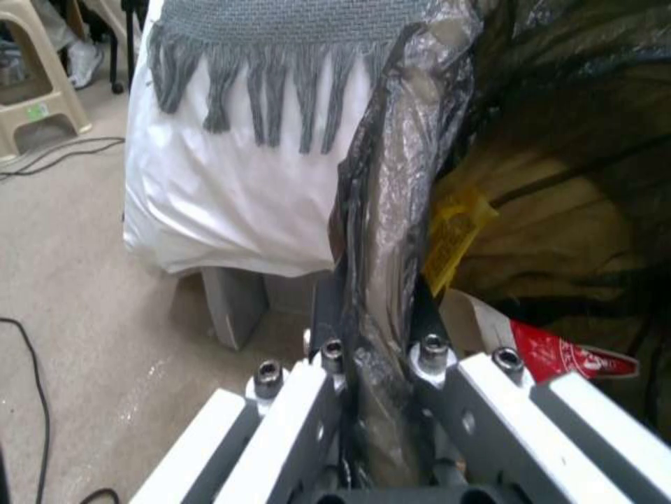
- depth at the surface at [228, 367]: 70.2 cm.
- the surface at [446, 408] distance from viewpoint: 9.4 cm.
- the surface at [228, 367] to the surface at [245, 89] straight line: 43.8 cm.
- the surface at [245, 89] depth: 43.5 cm.
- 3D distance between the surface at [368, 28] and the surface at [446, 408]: 34.9 cm.
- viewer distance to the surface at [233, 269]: 67.3 cm.
